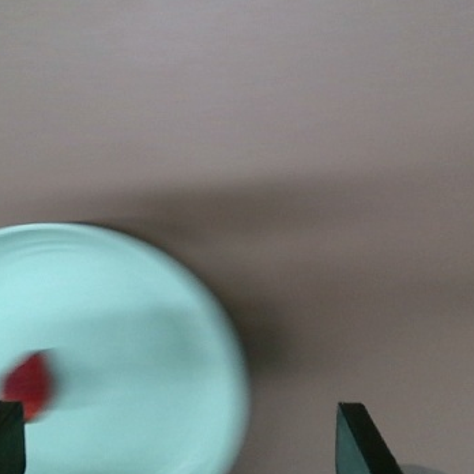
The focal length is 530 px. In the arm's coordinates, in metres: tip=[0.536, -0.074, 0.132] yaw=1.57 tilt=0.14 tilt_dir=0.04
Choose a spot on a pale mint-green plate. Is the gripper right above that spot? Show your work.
Pale mint-green plate: at (136, 439)
Where the gripper would land: (194, 282)
Offset right in the image ≈ -0.038 m
Offset up in the image ≈ -0.104 m
Image right, in the arm's axes = (cos(yaw), sin(yaw)) = (cos(1.57), sin(1.57)) = (0.001, 1.000)
Image up, in the arm's axes = (-sin(yaw), cos(yaw)) = (-1.000, 0.001)
Move = offset right × image right + offset up × image up = -0.038 × (0.001, 1.000) + (-0.104) × (-1.000, 0.001) = (0.104, -0.038) m
Target = tip + move = (0.536, -0.074) + (0.104, -0.038) = (0.640, -0.112) m
Distance to move = √(0.104² + (-0.038)²) = 0.111 m
Lined up (within 0.02 m)? 0.111 ≥ 0.02, so no
